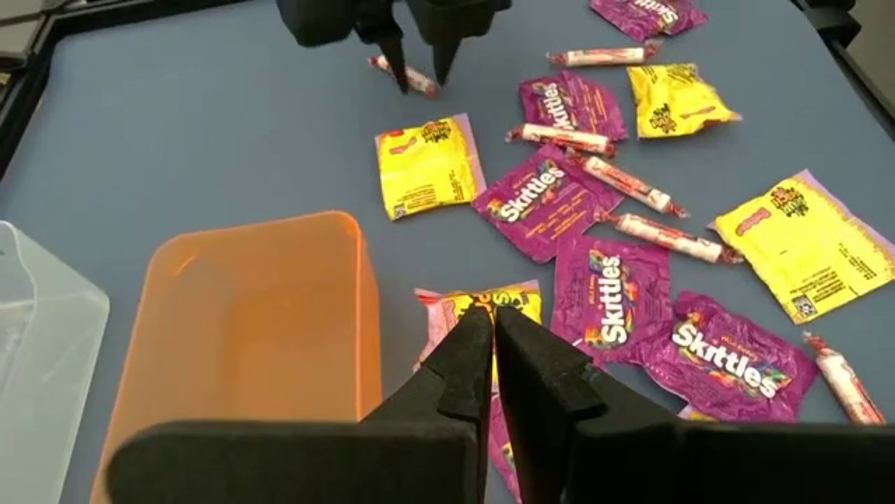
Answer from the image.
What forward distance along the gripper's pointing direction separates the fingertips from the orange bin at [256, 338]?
~16.9 centimeters.
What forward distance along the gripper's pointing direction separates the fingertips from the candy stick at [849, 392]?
~10.2 centimeters.
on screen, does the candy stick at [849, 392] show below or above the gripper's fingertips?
Below.
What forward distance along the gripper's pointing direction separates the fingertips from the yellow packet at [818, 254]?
~16.4 centimeters.
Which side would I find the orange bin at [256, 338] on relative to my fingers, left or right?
Left.
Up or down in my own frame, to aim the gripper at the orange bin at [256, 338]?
Down.
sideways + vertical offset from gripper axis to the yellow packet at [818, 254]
Right: 21.5 centimeters, down: 3.7 centimeters.
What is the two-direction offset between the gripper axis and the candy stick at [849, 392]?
Right: 20.0 centimeters, down: 9.3 centimeters.
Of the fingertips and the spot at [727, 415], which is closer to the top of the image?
The fingertips.
